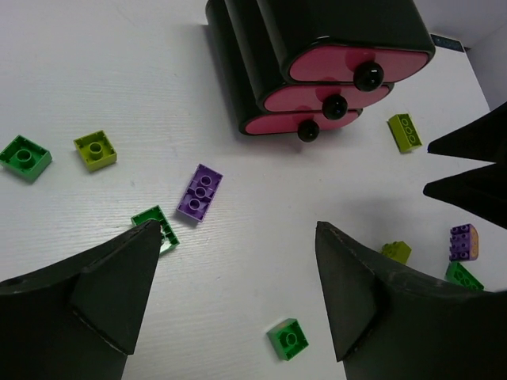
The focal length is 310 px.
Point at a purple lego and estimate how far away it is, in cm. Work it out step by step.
Position in the image: (200, 194)
Endpoints: (188, 216), (212, 169)
Apparent size = sqrt((212 - 188)**2 + (216 - 169)**2) = 53 px
Real size ~ 6.2 cm
Depth = focal length * real size / apparent size = 310 * 6.2 / 53 = 36.3 cm
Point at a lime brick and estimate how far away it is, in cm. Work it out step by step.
Position in the image: (97, 153)
Endpoints: (88, 134), (104, 166)
Apparent size = sqrt((104 - 88)**2 + (166 - 134)**2) = 36 px
Real size ~ 3.6 cm
Depth = focal length * real size / apparent size = 310 * 3.6 / 36 = 31.0 cm
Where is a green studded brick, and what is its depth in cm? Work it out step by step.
Position in the image: (402, 127)
Endpoints: (397, 114), (412, 149)
Apparent size = sqrt((412 - 397)**2 + (149 - 114)**2) = 38 px
Real size ~ 6.6 cm
Depth = focal length * real size / apparent size = 310 * 6.6 / 38 = 53.8 cm
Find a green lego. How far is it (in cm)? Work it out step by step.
Position in the image: (24, 157)
Endpoints: (16, 174), (33, 143)
Apparent size = sqrt((33 - 16)**2 + (174 - 143)**2) = 35 px
Real size ~ 3.4 cm
Depth = focal length * real size / apparent size = 310 * 3.4 / 35 = 30.1 cm
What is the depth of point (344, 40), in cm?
27.9
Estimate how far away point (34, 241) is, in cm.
29.8
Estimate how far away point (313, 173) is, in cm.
45.2
